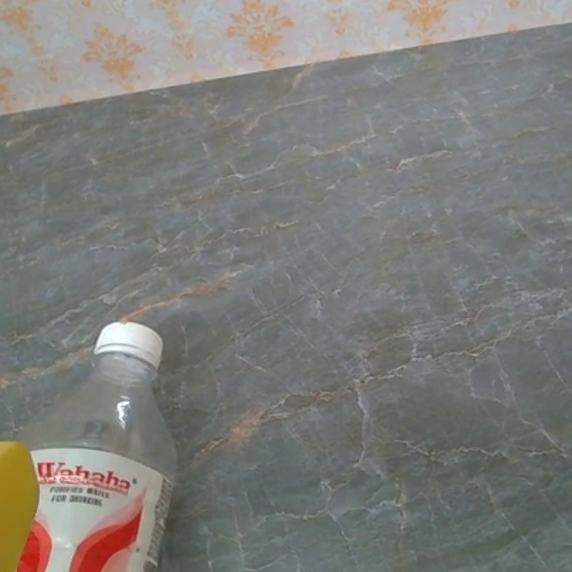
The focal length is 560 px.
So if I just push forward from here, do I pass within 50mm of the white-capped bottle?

no

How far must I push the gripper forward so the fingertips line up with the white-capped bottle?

98mm in the pointing direction.

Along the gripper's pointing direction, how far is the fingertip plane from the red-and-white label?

Roughly 69mm ahead of the tips.

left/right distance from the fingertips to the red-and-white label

78mm left or so.

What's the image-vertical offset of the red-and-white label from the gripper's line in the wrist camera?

Just 105mm down.

